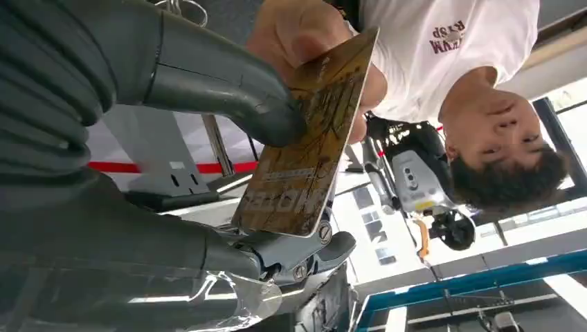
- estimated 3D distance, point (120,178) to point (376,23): 910 millimetres
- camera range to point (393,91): 702 millimetres
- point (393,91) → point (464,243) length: 1377 millimetres
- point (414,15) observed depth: 673 millimetres
